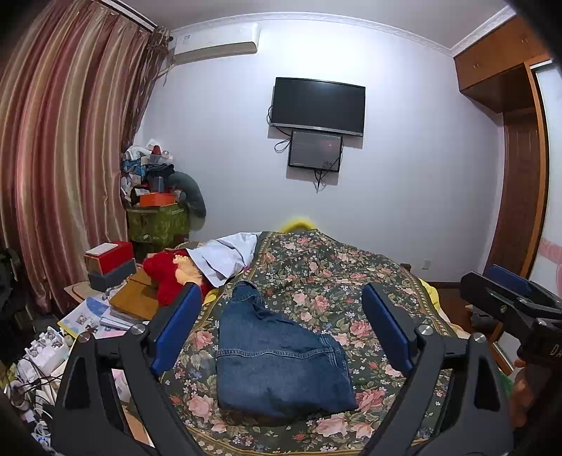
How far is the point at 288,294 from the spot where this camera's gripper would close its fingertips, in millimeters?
578

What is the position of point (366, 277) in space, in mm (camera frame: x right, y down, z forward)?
(320, 194, 754)

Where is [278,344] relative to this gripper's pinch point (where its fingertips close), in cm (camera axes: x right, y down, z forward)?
(-0.6, 20.5, 25.7)

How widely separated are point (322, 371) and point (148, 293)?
2.137 ft

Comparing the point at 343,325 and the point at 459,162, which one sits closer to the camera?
the point at 343,325

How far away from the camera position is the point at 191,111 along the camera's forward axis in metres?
1.68

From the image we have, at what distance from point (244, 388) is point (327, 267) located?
27.44 inches

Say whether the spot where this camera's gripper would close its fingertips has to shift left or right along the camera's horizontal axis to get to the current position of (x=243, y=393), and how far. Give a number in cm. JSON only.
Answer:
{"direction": "left", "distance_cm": 6.3}

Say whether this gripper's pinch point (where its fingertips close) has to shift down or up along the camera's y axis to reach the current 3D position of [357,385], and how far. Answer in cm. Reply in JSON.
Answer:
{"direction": "down", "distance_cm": 27.3}

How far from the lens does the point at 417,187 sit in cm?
160.7

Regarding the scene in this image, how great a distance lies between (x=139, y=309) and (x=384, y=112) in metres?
2.05

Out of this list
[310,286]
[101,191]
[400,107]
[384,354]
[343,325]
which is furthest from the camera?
[400,107]

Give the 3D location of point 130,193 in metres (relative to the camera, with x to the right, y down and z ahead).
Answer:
(-1.228, -0.259, 1.425)

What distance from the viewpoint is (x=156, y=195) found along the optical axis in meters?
1.38

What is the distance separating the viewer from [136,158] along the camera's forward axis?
1544 mm

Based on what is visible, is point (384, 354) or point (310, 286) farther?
point (310, 286)

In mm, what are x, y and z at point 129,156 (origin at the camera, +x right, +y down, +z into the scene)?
(-1382, -627, 1526)

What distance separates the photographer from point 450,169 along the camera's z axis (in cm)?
151.4

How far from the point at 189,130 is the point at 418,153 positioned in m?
2.06

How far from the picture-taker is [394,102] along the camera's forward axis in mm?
1455

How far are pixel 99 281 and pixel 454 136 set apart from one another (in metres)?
2.85

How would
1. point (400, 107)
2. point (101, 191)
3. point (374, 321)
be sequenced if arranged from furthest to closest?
point (400, 107), point (101, 191), point (374, 321)

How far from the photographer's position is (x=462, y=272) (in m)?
1.72

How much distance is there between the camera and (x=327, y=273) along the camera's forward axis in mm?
888

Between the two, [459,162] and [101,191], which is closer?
[101,191]

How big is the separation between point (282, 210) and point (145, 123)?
5.617 feet

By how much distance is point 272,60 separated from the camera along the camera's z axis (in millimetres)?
1487
